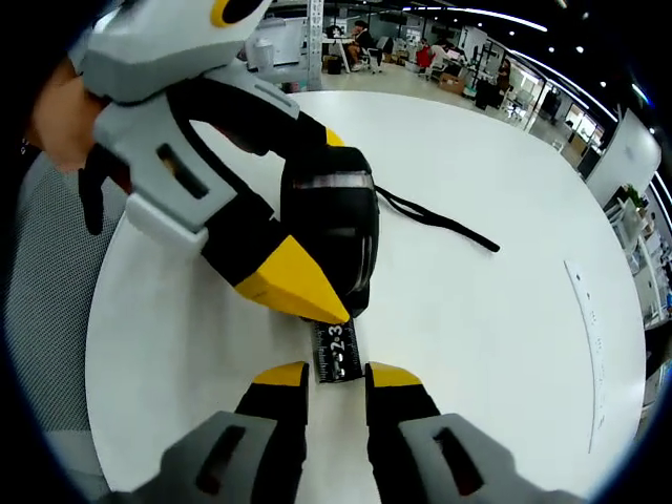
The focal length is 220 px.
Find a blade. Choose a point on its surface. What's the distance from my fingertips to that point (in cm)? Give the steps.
Where the fingertips would meet: at (346, 360), depth ≈ 12.5 cm
Blade: at (337, 353), depth ≈ 11.8 cm
Ahead = object depth - fingertip depth = 11.8 - 12.5 = -0.7 cm
Right of the fingertips ≈ -0.5 cm
Down from the fingertips ≈ -0.9 cm
Total distance = √(ahead² + right² + down²) = √((-0.7)² + (-0.5)² + (-0.9)²) = 1.2 cm
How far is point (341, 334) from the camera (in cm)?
12.3
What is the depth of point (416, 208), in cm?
18.5
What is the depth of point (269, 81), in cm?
64.0
